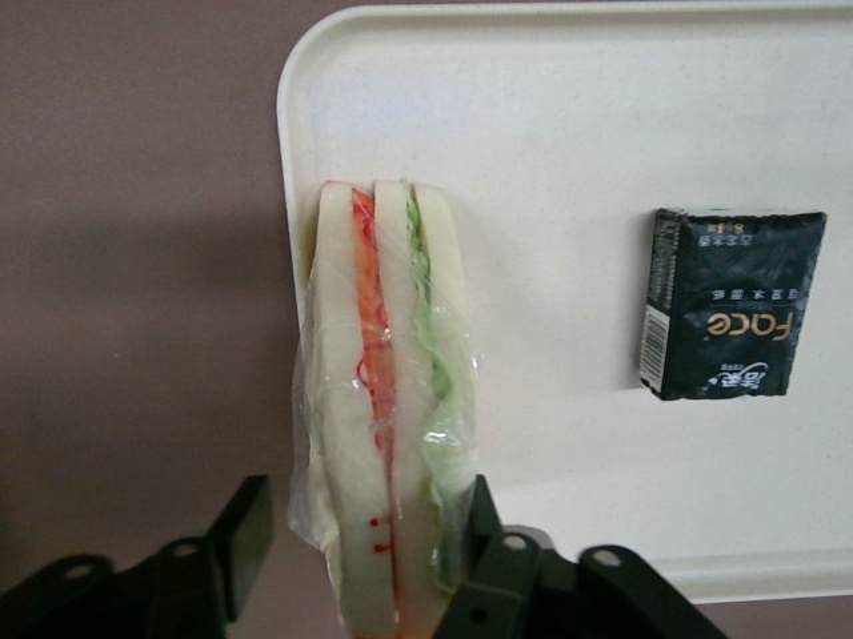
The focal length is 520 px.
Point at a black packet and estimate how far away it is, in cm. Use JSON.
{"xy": [729, 273], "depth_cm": 19.2}
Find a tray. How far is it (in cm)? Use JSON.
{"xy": [561, 120], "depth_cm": 19.8}
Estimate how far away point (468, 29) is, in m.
0.19
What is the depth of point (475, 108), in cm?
19.5
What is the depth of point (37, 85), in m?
0.19
